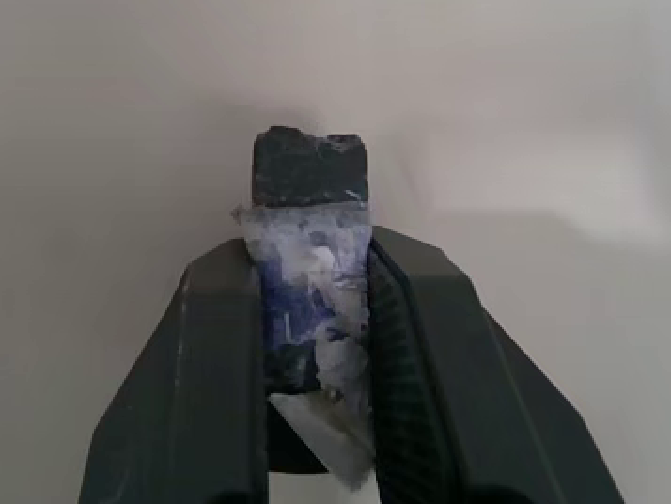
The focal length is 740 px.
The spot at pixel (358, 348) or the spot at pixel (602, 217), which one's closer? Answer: the spot at pixel (358, 348)
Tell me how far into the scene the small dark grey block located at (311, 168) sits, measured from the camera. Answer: 9.0 cm
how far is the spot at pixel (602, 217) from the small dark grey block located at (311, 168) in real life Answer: 6.0 cm
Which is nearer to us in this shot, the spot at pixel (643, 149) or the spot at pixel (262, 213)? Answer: the spot at pixel (262, 213)
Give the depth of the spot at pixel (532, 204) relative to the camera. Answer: 12.6 cm
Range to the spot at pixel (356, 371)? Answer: 8.5 cm
